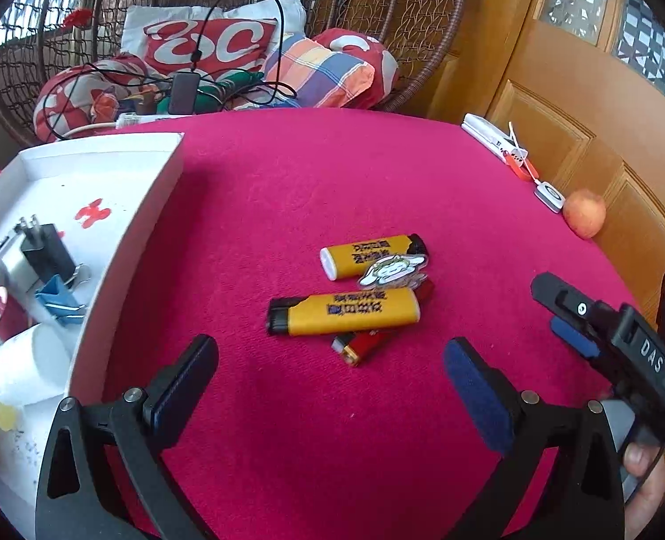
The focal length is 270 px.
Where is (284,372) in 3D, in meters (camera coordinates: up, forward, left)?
(-0.053, 0.131, 0.024)

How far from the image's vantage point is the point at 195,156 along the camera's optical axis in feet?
0.761

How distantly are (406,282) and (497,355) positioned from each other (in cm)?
9.1

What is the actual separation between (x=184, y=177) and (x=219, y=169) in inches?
1.33

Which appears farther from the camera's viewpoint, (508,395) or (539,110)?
(539,110)

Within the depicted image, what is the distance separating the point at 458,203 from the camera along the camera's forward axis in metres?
0.271

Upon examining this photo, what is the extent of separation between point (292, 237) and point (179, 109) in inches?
11.80

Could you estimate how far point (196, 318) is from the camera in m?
0.137

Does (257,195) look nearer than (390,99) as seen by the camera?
Yes

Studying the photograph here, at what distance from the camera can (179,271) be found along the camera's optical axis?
0.152 meters

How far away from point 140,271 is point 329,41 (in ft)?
1.730

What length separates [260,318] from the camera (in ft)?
0.482

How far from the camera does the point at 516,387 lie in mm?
146

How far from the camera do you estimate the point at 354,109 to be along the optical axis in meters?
0.388

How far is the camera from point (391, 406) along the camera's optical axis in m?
0.130

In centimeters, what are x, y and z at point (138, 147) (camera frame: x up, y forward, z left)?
(11.0, 18.1, 17.5)

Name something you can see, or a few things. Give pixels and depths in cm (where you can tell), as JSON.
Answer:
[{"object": "cartoon charm", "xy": [390, 273], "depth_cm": 15.7}, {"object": "red tablecloth", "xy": [334, 188], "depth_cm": 23.7}, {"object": "plug", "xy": [47, 252]}, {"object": "red lighter", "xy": [370, 343], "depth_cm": 13.9}, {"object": "blue clip", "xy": [60, 301]}]

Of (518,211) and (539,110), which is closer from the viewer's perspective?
(518,211)
